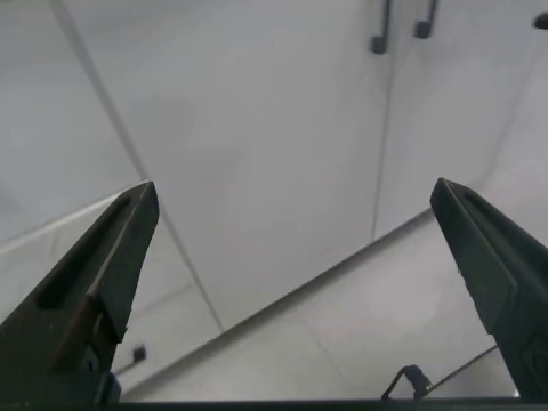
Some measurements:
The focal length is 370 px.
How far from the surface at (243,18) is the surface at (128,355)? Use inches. 22.8 in.
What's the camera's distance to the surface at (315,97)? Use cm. 51.4 cm.
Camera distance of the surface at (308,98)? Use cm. 50.9 cm.
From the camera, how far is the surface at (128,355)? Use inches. 25.8 in.
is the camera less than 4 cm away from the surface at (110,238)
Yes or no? No.
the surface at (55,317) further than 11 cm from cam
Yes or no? No.
